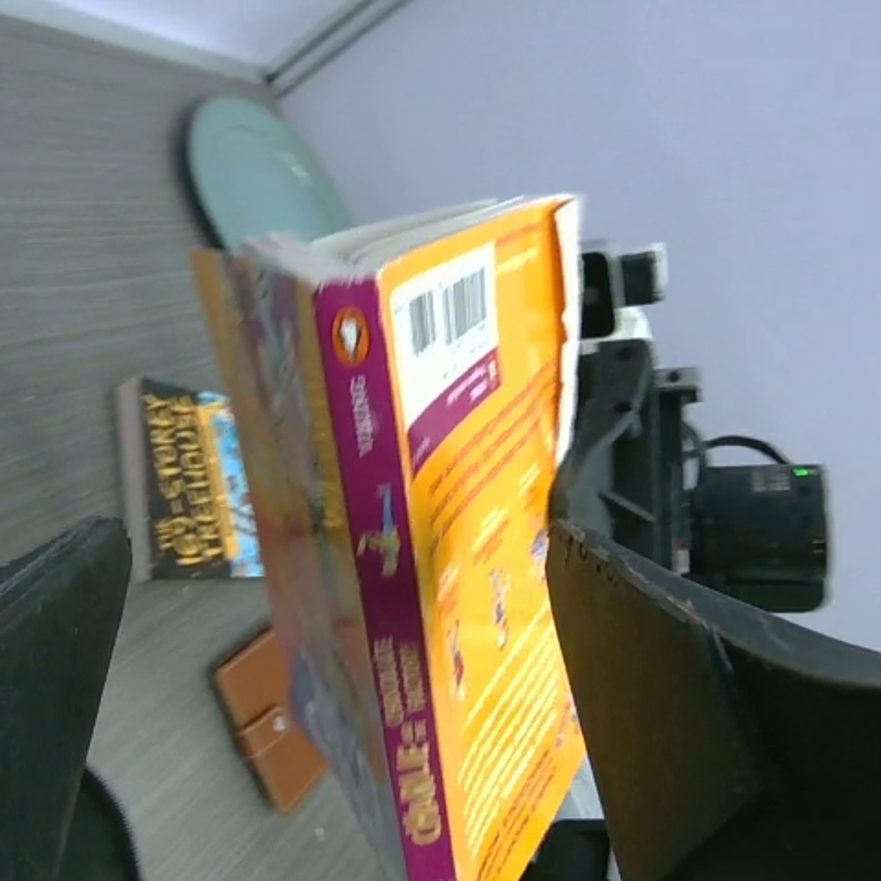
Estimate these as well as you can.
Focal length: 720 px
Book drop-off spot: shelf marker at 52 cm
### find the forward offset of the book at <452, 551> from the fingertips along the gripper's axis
approximately 0.5 cm

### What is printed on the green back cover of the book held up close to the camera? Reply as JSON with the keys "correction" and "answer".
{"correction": "The back cover is orange, not green.", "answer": "A barcode, lines of text and small cartoon figures."}

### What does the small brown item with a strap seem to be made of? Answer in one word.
Leather

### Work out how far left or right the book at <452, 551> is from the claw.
right by 2.6 cm

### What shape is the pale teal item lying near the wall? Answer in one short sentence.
It is round, like a plate.

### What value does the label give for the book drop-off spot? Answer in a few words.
52 cm

